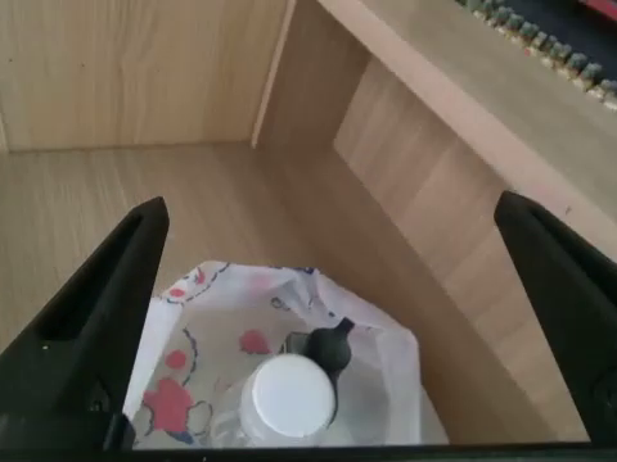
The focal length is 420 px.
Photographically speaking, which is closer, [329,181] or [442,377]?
[442,377]

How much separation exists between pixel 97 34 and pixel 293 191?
0.287 meters

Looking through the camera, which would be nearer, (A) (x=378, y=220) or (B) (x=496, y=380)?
(B) (x=496, y=380)

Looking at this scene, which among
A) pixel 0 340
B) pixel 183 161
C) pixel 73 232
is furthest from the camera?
pixel 183 161

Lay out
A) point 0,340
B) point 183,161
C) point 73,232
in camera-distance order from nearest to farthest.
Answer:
point 0,340
point 73,232
point 183,161

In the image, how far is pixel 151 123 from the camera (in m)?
0.529

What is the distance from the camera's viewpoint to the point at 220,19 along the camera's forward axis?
0.471 m

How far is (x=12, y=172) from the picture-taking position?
432 millimetres

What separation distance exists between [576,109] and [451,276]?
0.241 metres

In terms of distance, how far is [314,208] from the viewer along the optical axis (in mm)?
558

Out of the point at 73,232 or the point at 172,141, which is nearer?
the point at 73,232

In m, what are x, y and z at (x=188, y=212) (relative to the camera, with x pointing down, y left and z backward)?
(-0.021, 0.138, -0.477)

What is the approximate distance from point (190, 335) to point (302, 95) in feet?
1.256

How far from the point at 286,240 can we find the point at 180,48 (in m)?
0.253

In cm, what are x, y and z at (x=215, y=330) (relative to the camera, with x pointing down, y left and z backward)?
(8.4, 7.8, -35.0)

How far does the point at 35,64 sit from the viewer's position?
42.1 centimetres

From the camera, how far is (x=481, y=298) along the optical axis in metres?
0.457

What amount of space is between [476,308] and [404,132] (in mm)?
228

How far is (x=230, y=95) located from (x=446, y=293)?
1.207 feet

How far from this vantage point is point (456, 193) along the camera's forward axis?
47.3 cm

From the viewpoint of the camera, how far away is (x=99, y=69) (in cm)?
45.3

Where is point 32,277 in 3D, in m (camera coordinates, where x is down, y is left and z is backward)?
(0.042, 0.243, -0.362)

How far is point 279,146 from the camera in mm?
634
